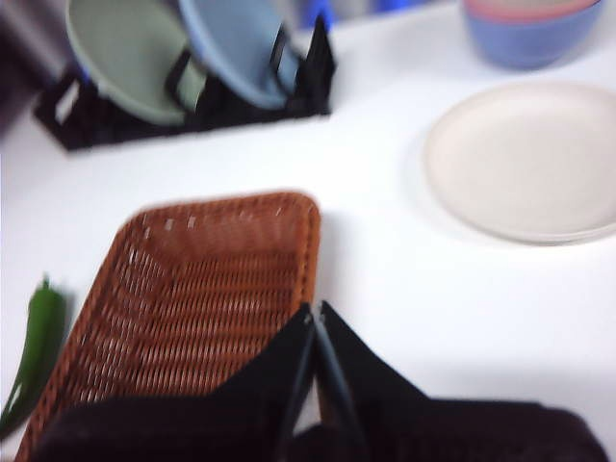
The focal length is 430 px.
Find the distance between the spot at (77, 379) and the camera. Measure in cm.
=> 32.5
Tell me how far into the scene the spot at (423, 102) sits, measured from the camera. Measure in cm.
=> 51.3
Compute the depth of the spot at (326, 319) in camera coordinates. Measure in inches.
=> 4.6
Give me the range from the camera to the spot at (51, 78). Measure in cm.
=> 79.1
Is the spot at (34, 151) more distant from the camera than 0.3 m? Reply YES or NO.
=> YES.
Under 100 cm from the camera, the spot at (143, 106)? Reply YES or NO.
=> YES.
